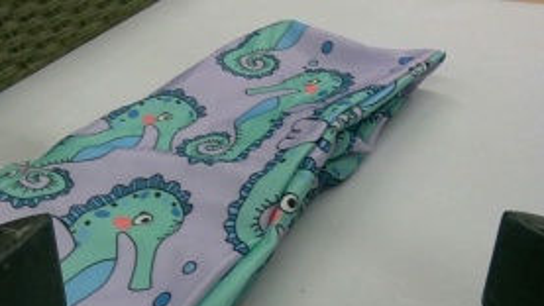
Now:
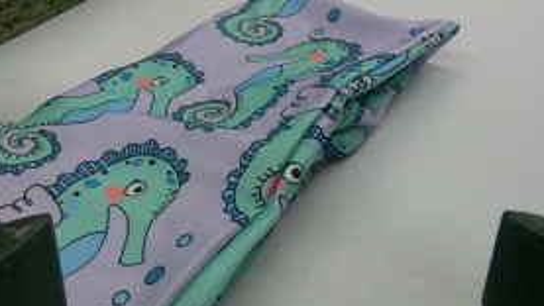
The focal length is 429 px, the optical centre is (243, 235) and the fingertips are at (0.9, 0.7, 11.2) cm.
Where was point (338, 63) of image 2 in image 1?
[330, 95]
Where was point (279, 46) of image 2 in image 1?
[276, 78]
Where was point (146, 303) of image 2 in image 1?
out of view
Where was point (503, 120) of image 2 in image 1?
[492, 142]
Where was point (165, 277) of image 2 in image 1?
[172, 302]
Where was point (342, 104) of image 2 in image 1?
[334, 136]
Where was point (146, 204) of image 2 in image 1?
[152, 233]
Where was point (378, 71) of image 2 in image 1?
[367, 103]
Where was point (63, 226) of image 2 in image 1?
[76, 254]
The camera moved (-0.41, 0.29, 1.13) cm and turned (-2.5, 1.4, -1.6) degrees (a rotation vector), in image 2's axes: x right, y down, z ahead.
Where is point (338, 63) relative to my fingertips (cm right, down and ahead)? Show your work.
In image 1: (330, 95)
Lens distortion: small
Corrected for the turn = (330, 95) rotated by (2.5, -1.4, 1.6) degrees = (325, 77)
Parallax in y = 77 − 63 = 14 px
Pixels from centre = 77 − 235 = -158 px
Depth = (focal length × move down − pixels from centre × move ahead) ÷ parallax = (429 × 0.29 − (-158) × 1.13) ÷ 14 = (124.41 − (-178.54)) ÷ 14 = 302.95 ÷ 14 = 21.6 cm
Right of the camera = (x − centre x) × depth ÷ focal length = (338 − 243) × 21.6 ÷ 429 = 4.8 cm
Down from the camera = (y − centre y) × depth ÷ focal length = (63 − 235) × 21.6 ÷ 429 = -8.7 cm
From the fingertips = (right, down, depth) − fingertips = (4.8, -8.7, 21.6) − (0.9, 0.7, 11.2) = (3.9, -9.4, 10.4) cm
Between the fingers? no
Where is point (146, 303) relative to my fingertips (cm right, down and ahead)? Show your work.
In image 1: out of view, so can't triangulate
Depth ≈ 14.2 cm
Right of the camera = (x − centre x) × depth ÷ focal length = (146 − 243) × 14.2 ÷ 429 = -3.2 cm
Down from the camera = (y − centre y) × depth ÷ focal length = (303 − 235) × 14.2 ÷ 429 = 2.3 cm
From the fingertips = (right, down, depth) − fingertips = (-3.2, 2.3, 14.2) − (0.9, 0.7, 11.2) = (-4.1, 1.6, 3.0) cm
Between the fingers? no
